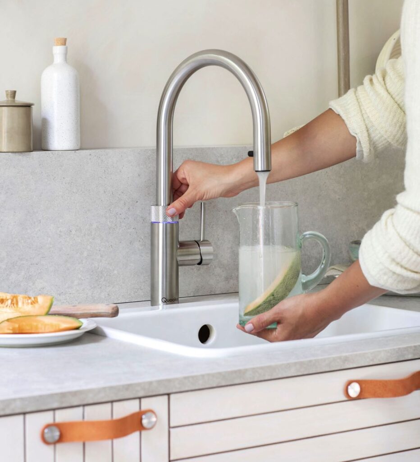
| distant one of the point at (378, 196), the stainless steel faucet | point at (378, 196) |
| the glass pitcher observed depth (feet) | 5.8 |
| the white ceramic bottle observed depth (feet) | 6.2 |
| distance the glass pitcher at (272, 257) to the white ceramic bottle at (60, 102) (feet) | 1.5 |
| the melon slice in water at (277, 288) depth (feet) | 5.8 |
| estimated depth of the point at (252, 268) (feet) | 5.8 |
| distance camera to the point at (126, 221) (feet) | 6.4 |
